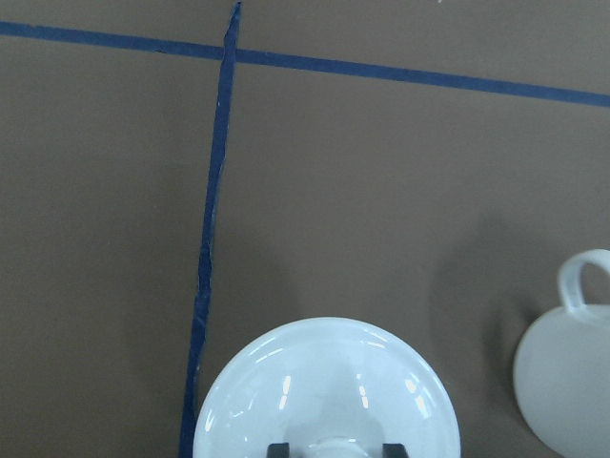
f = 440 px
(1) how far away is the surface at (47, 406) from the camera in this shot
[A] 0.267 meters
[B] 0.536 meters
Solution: [A] 0.267 meters
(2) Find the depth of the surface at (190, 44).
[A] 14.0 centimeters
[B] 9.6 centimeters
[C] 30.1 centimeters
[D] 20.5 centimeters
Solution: [C] 30.1 centimeters
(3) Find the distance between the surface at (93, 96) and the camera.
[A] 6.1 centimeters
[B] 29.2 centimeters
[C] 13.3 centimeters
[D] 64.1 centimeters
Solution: [B] 29.2 centimeters
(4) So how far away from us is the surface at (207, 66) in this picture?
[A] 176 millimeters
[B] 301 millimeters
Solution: [B] 301 millimeters
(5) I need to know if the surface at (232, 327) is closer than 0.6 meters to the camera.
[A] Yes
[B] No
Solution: [A] Yes
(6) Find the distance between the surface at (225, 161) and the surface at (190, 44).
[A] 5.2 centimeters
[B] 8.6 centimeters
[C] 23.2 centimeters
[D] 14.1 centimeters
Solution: [B] 8.6 centimeters
